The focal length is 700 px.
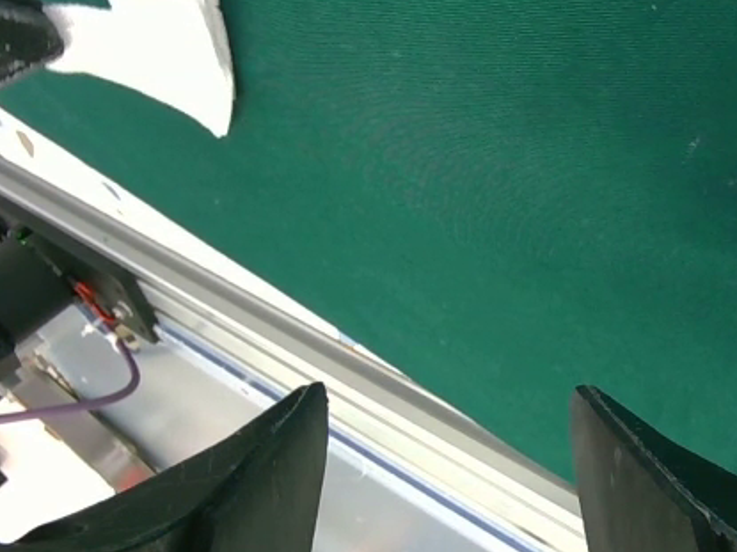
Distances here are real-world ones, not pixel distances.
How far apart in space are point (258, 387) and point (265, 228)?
0.183 metres

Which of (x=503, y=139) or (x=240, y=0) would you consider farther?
(x=240, y=0)

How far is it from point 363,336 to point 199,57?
5.13 inches

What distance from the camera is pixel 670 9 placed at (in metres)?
0.130

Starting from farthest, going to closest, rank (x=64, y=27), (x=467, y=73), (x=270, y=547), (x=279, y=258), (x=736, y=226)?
(x=279, y=258)
(x=64, y=27)
(x=467, y=73)
(x=736, y=226)
(x=270, y=547)

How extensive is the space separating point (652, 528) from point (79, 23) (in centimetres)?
20.4

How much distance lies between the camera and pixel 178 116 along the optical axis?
0.940ft

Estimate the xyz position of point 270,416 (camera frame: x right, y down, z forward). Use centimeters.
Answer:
(-1.7, 2.5, 12.5)

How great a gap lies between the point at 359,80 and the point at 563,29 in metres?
0.070

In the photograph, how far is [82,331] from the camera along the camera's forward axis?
0.664m

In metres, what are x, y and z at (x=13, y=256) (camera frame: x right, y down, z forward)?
(-0.243, -0.013, 0.513)

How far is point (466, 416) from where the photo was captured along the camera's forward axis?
0.304m

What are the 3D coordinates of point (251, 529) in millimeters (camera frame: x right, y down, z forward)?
(-16, 34, 95)

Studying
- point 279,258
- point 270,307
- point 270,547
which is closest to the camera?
point 270,547

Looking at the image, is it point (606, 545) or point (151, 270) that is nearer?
point (606, 545)

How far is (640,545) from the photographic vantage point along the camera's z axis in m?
0.089

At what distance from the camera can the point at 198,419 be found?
0.626m

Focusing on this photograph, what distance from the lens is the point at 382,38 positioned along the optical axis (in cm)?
18.6

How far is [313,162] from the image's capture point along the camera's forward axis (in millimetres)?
245

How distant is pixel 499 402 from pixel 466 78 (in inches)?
5.40

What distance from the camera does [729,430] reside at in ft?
0.628

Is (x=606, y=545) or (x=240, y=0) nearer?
(x=606, y=545)

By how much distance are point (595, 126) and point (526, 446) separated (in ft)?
0.516
